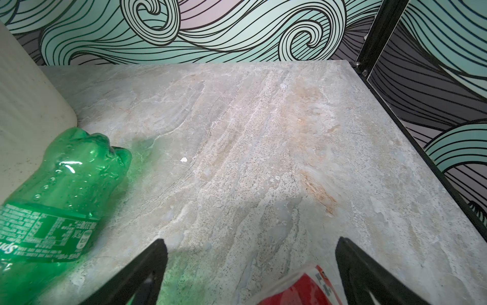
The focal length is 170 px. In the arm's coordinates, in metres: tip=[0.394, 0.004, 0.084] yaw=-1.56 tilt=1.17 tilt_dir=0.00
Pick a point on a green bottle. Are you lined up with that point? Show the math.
Green bottle: at (66, 190)
Going straight down, the gripper lands at: (246, 270)
Offset right in the picture ≈ -0.146 m
Offset up in the picture ≈ 0.045 m
Picture right, in the arm's axes = (cos(yaw), sin(yaw)) = (cos(-1.56), sin(-1.56)) = (0.011, -1.000)
Picture up, in the arm's axes = (-sin(yaw), cos(yaw)) = (1.000, 0.011)
Move = offset right × picture right + offset up × picture up = -0.146 × (0.011, -1.000) + 0.045 × (1.000, 0.011) = (0.043, 0.146) m
New position = tip + move = (0.394, 0.004) + (0.043, 0.146) = (0.437, 0.150) m
Length of the move = √(0.043² + 0.146²) = 0.152 m
Lined up (within 0.02 m)? 0.152 ≥ 0.02, so no
